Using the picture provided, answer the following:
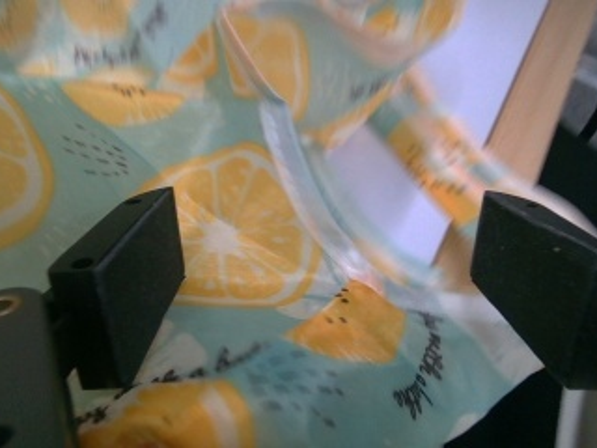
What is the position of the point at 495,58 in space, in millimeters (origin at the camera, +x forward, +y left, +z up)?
(207, -101, 85)

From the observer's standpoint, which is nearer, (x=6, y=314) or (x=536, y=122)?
(x=6, y=314)

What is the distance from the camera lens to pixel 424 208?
168 mm

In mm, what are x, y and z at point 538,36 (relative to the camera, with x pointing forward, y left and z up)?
(222, -133, 104)

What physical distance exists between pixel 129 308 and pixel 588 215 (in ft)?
1.014

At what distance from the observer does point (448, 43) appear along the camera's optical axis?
20.7cm

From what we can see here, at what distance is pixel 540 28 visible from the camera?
224mm

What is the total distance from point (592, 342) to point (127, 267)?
3.58 inches

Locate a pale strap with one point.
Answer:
[301, 183]

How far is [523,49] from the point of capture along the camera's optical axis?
21.3cm

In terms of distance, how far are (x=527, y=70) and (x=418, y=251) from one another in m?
0.128

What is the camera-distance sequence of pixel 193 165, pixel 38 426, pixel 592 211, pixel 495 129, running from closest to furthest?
1. pixel 38 426
2. pixel 193 165
3. pixel 495 129
4. pixel 592 211

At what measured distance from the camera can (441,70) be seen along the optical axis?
0.200 m

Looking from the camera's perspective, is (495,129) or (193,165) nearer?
(193,165)

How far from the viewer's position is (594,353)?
0.248 ft

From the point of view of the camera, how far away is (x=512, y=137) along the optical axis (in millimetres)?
193

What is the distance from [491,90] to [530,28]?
2.23 inches

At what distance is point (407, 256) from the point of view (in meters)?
0.155

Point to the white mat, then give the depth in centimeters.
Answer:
[465, 84], 19.7 centimeters
